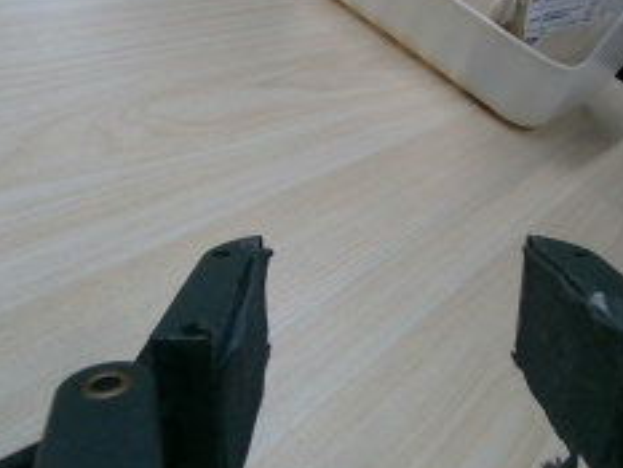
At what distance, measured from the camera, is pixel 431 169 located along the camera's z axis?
310mm

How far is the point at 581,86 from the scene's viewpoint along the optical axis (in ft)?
1.193

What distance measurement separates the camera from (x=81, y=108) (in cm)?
25.8

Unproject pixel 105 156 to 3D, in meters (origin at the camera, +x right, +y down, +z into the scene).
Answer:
(-0.083, -0.031, 0.240)

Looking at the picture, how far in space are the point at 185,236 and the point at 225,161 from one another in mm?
52

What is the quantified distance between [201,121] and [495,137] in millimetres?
186

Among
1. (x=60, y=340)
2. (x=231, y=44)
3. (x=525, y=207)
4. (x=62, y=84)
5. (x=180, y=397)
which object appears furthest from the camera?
(x=231, y=44)

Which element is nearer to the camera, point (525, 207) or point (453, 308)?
point (453, 308)

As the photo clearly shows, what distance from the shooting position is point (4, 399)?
0.161 meters

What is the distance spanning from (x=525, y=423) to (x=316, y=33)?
0.282 m

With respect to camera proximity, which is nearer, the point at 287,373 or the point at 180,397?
the point at 180,397

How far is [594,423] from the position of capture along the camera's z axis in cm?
7.6

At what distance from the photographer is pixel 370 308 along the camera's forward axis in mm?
223

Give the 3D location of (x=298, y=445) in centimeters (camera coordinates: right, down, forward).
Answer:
(-0.4, 6.4, 17.5)

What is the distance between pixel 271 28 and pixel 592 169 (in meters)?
0.228

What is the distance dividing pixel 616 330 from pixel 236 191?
194 mm

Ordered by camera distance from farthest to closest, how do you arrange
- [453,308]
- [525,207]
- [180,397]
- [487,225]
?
[525,207], [487,225], [453,308], [180,397]

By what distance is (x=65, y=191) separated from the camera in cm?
22.1

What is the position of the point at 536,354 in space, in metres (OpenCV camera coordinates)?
(0.038, 0.020, 0.094)

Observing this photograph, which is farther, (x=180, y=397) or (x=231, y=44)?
(x=231, y=44)

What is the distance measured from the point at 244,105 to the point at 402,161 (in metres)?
0.087

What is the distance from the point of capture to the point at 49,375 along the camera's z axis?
16.9 centimetres

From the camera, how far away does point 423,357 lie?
8.44 inches
